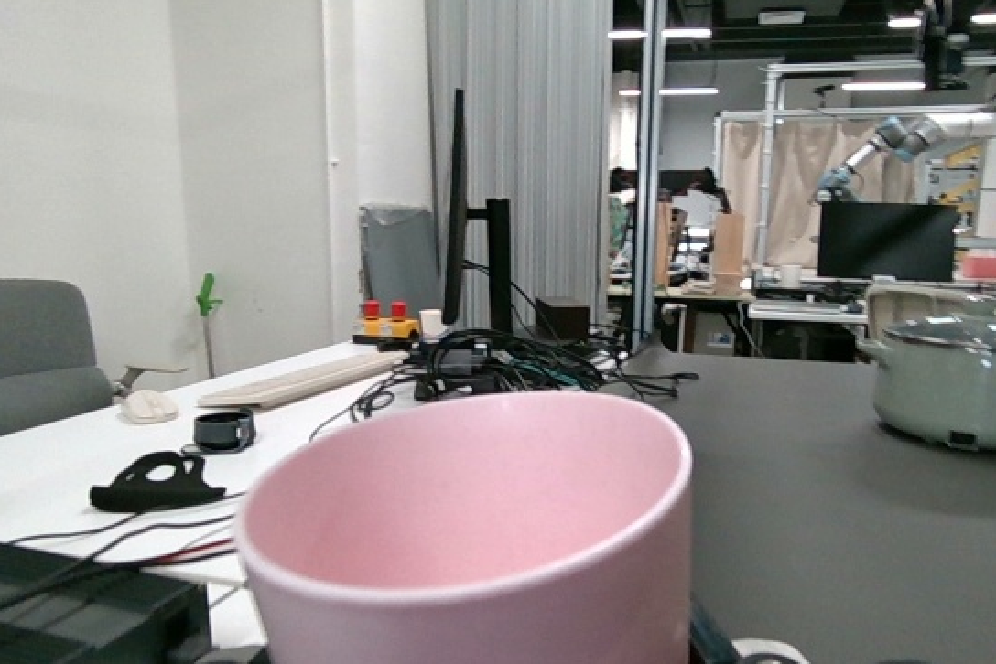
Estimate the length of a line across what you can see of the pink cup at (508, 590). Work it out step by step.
Physical size: about 6.1 cm
Endpoints: (253, 590), (689, 590)
Size in the image = 689 - 253 = 436 px
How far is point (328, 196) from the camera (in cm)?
242.7
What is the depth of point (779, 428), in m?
1.03
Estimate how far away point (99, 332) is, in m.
2.28
